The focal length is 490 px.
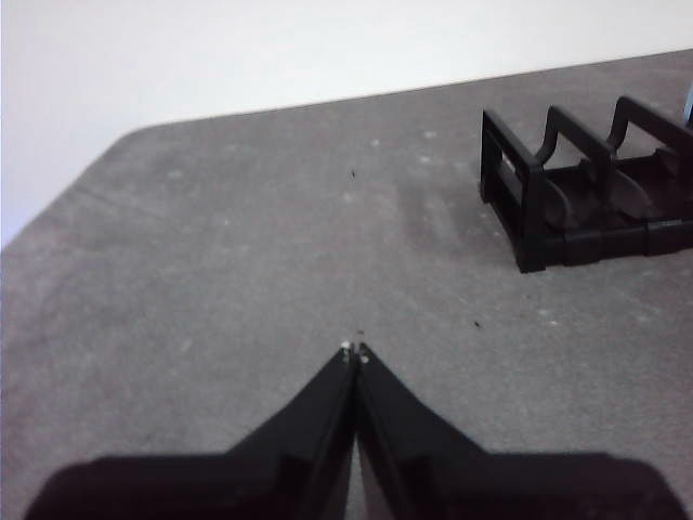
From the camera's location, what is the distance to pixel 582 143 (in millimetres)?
344

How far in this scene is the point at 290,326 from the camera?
32.8 centimetres

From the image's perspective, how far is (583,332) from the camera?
0.291 metres

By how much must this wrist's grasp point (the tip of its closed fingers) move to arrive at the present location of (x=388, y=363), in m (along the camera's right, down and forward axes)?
(0.020, 0.034, 0.157)

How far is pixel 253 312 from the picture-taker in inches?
13.57

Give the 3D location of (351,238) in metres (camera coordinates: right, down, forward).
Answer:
(-0.002, -0.018, 0.409)

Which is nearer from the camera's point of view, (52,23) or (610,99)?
(610,99)

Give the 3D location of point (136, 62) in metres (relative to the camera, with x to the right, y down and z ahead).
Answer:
(-0.306, -0.279, 0.696)

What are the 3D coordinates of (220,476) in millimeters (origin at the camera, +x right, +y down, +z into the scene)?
(-15, 24, 54)

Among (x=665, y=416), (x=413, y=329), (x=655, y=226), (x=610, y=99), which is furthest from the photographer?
(x=610, y=99)

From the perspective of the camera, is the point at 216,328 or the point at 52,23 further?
the point at 52,23

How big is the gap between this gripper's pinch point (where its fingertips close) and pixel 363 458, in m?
0.029

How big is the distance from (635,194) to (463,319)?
16.7 centimetres

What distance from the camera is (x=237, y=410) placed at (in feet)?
0.905

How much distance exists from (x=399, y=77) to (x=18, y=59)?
1.750 feet

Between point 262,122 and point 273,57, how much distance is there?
0.309ft

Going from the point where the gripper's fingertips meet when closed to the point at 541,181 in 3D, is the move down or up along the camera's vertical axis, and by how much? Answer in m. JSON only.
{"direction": "up", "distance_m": 0.076}

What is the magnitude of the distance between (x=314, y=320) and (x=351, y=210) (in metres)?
0.148

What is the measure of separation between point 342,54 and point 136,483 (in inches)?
28.57

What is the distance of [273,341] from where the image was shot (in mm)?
318

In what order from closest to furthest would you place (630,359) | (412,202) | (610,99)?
(630,359) → (412,202) → (610,99)

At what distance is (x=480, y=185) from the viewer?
0.456 meters

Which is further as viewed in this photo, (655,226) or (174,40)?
(174,40)

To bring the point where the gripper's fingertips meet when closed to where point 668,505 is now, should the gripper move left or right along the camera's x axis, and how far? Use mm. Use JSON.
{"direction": "right", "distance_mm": 34}

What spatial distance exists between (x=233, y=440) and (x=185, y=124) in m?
0.603

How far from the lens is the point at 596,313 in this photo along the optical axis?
302 mm

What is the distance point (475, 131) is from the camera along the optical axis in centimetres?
56.5
